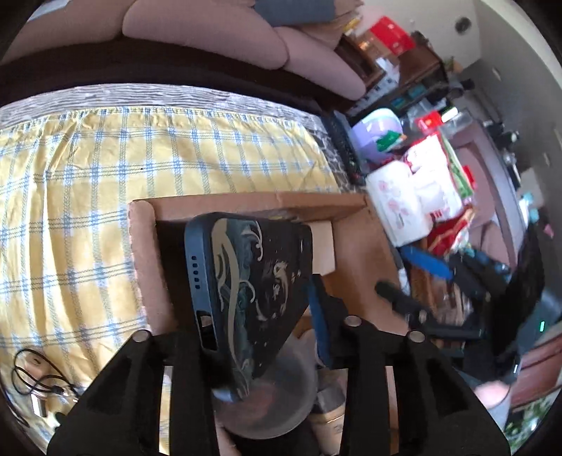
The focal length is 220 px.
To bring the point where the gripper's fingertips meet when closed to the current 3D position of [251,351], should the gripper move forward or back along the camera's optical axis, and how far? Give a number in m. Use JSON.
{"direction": "back", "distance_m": 0.048}

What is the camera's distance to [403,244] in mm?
393

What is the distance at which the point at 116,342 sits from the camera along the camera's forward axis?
0.114 metres

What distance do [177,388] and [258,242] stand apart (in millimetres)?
70

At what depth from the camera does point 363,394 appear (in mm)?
44

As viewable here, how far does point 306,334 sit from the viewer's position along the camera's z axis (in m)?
0.202

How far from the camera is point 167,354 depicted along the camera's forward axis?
0.069m

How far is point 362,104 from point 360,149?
1.552m

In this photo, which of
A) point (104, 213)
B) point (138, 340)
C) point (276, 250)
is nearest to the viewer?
point (138, 340)

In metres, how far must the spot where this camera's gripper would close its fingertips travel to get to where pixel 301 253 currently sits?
0.033

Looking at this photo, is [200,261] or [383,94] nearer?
[200,261]

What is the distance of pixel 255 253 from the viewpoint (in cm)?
9.4

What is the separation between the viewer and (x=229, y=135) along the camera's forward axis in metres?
0.256

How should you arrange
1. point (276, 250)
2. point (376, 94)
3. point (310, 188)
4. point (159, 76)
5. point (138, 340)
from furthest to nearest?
1. point (376, 94)
2. point (159, 76)
3. point (310, 188)
4. point (276, 250)
5. point (138, 340)

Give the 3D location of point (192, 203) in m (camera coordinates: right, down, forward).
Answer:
(-0.047, -0.012, 0.111)

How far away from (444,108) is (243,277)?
3166 mm

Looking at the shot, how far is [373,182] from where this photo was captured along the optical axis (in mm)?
409

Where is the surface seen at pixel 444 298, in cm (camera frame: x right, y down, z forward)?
(34.3, 15.1, 33.6)

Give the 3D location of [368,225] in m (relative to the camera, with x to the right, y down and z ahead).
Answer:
(0.096, -0.001, 0.220)

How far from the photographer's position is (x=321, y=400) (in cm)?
13.6

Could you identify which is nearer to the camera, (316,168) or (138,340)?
(138,340)

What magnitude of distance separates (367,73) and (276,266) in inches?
55.66

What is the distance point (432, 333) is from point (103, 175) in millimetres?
298

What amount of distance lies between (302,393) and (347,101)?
1.302 metres

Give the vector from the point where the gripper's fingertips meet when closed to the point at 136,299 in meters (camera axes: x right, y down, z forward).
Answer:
(-0.113, 0.024, 0.008)

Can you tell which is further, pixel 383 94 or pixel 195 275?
pixel 383 94

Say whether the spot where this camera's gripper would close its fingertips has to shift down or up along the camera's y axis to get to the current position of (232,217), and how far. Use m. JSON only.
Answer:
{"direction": "up", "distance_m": 0.038}
